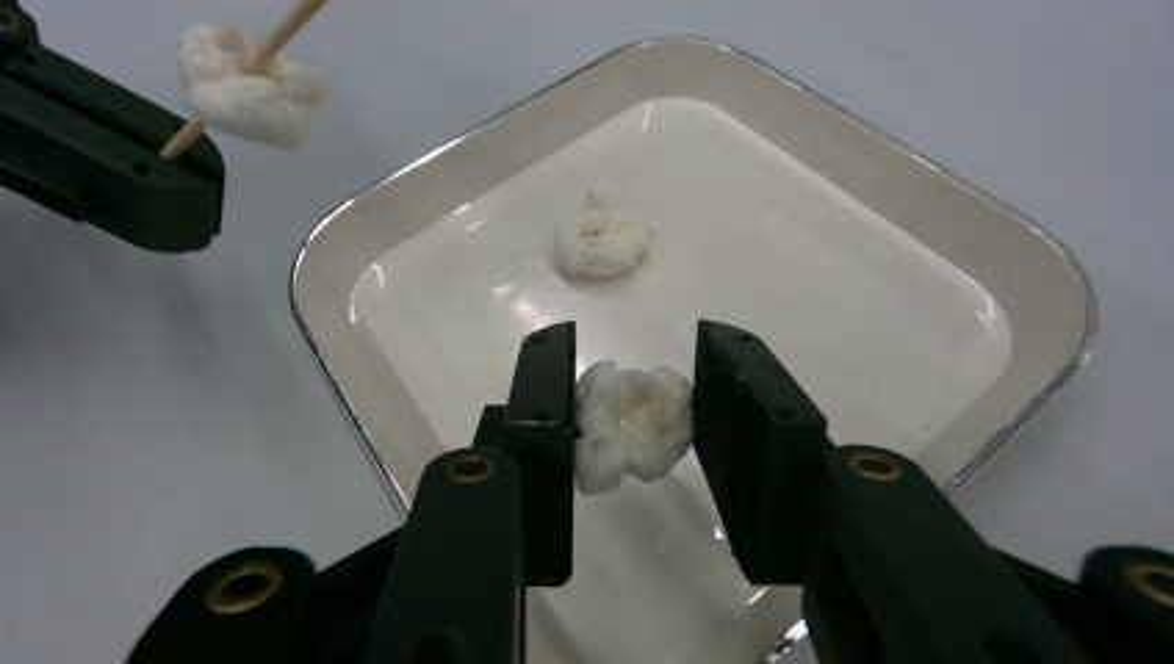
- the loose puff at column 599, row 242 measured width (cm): 2.2
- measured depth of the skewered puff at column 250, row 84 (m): 0.111
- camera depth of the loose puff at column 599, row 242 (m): 0.157
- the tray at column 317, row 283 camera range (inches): 6.4
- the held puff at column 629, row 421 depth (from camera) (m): 0.093
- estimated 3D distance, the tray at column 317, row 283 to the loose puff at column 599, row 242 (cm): 7.7
